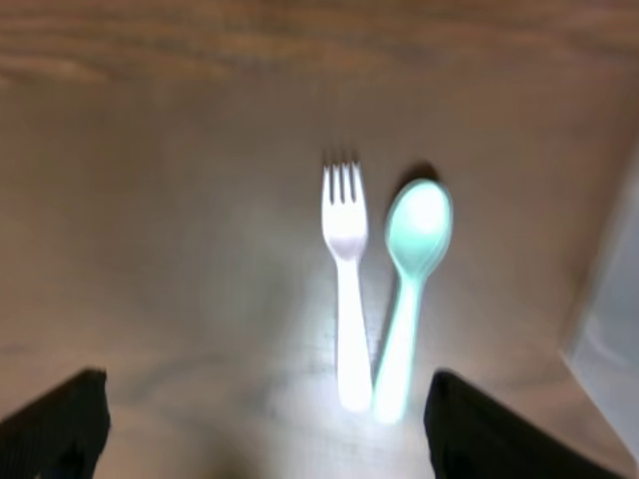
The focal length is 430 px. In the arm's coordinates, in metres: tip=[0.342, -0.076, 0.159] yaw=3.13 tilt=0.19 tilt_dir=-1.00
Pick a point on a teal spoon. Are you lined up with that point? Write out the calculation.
Teal spoon: at (418, 234)
Where the gripper would land: (288, 215)
Offset right in the image ≈ 0.074 m
Offset up in the image ≈ -0.007 m
Image right, in the arm's axes = (cos(yaw), sin(yaw)) = (cos(3.13), sin(3.13)) = (-1.000, 0.012)
Image up, in the arm's axes = (-sin(yaw), cos(yaw)) = (-0.012, -1.000)
Move = offset right × image right + offset up × image up = 0.074 × (-1.000, 0.012) + (-0.007) × (-0.012, -1.000) = (-0.074, 0.008) m
Target = tip + move = (0.342, -0.076) + (-0.074, 0.008) = (0.268, -0.068) m
Length of the move = √((-0.074)² + 0.008²) = 0.074 m
Lined up (within 0.02 m)? 0.074 ≥ 0.02, so no
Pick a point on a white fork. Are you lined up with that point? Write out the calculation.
White fork: at (344, 232)
Where the gripper would land: (288, 215)
Offset right in the image ≈ 0.032 m
Offset up in the image ≈ -0.009 m
Image right, in the arm's axes = (cos(yaw), sin(yaw)) = (cos(3.13), sin(3.13)) = (-1.000, 0.012)
Image up, in the arm's axes = (-sin(yaw), cos(yaw)) = (-0.012, -1.000)
Move = offset right × image right + offset up × image up = 0.032 × (-1.000, 0.012) + (-0.009) × (-0.012, -1.000) = (-0.032, 0.009) m
Target = tip + move = (0.342, -0.076) + (-0.032, 0.009) = (0.310, -0.067) m
Length of the move = √((-0.032)² + 0.009²) = 0.033 m
Lined up (within 0.02 m)? 0.033 ≥ 0.02, so no
